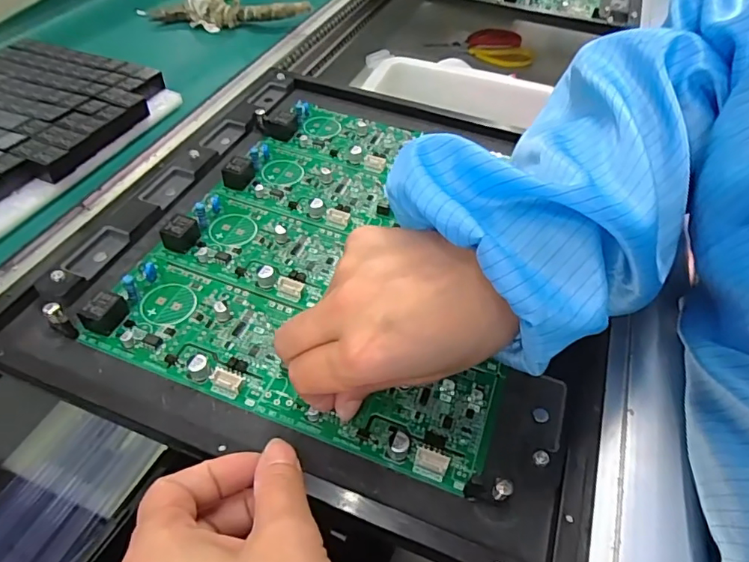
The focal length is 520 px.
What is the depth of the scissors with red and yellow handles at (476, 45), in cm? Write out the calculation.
Edges: (425, 44), (529, 65)
Actual size: about 16.3 cm
Size in the image = sqrt((529 - 425)^2 + (65 - 44)^2) = 106 px
Depth = focal length * actual size / size in the image = 520 * 16.3 / 106 = 80.0 cm
